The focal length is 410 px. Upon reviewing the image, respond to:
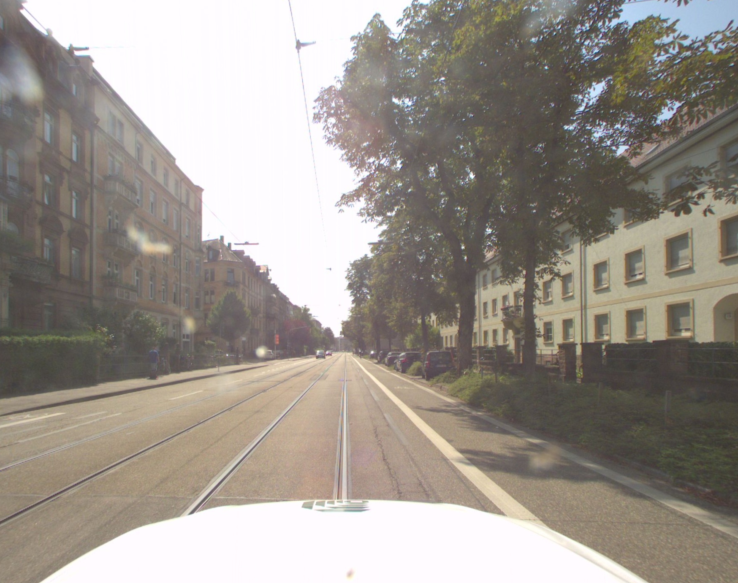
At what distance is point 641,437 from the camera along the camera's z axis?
226 inches

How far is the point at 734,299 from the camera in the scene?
17520 mm

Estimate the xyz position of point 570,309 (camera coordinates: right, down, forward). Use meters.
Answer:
(13.15, 1.32, 28.70)

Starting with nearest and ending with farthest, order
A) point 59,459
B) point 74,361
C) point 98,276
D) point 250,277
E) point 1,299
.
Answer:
point 59,459
point 74,361
point 1,299
point 98,276
point 250,277

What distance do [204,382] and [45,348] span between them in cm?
753

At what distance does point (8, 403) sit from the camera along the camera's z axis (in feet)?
35.0

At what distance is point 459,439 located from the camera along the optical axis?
22.9ft

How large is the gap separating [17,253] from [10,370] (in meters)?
7.48

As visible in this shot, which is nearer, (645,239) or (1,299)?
(1,299)

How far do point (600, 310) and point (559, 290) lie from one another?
4985 mm

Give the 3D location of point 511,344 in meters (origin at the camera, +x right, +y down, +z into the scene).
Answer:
(12.60, 4.83, 37.96)

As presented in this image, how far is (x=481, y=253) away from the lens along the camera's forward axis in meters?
18.3

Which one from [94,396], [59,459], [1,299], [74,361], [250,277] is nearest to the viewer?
[59,459]

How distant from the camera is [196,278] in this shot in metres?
45.0

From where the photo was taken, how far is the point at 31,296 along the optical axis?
20202 mm

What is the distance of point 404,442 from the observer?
21.7 feet

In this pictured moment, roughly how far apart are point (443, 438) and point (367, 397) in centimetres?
634

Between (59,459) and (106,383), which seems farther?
(106,383)

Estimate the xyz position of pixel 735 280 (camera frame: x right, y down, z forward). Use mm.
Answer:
(13819, -252, 17294)

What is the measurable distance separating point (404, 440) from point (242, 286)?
208 feet

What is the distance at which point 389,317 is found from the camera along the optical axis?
4513 centimetres

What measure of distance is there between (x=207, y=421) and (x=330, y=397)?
5232mm
